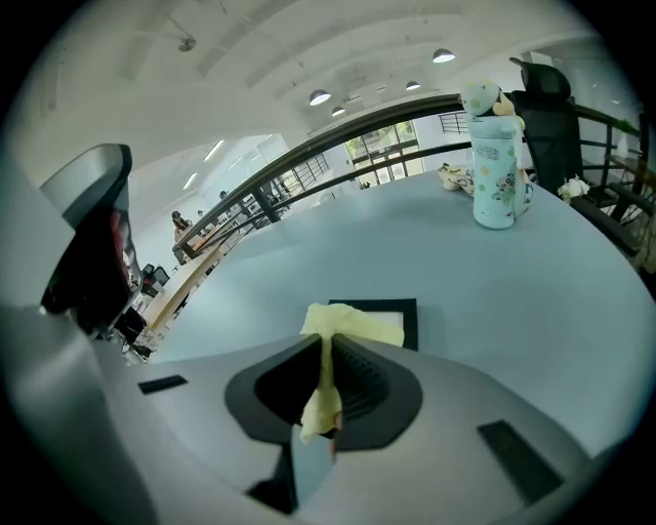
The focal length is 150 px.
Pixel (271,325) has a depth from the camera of 9 in.
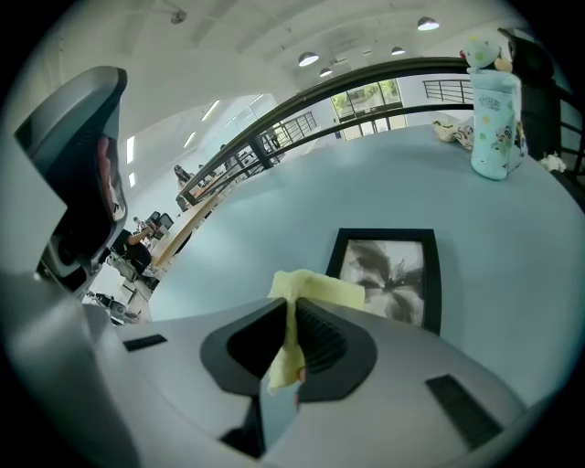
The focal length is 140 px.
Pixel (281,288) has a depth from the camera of 4 in.
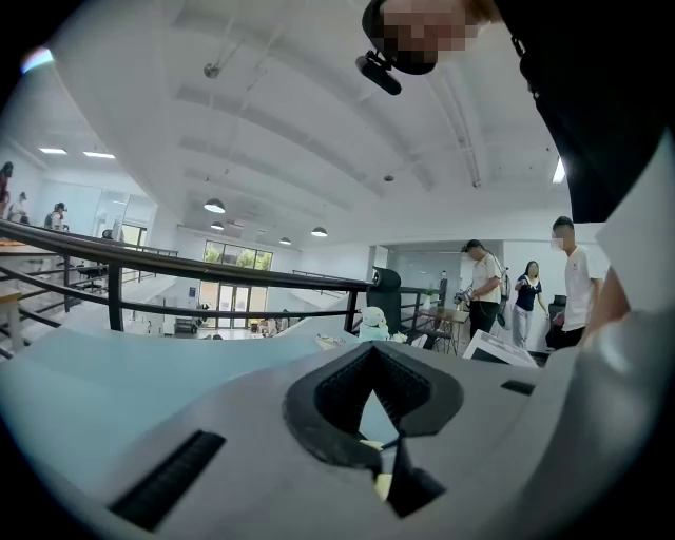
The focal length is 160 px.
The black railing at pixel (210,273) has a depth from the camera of 24 in.
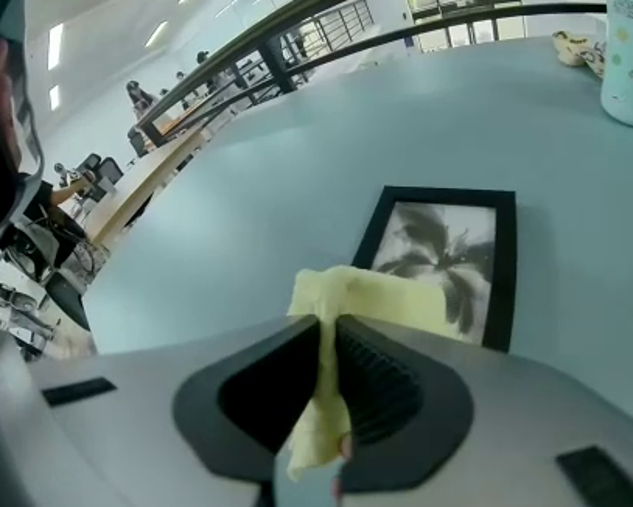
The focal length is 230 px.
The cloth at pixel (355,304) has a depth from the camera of 5 in.
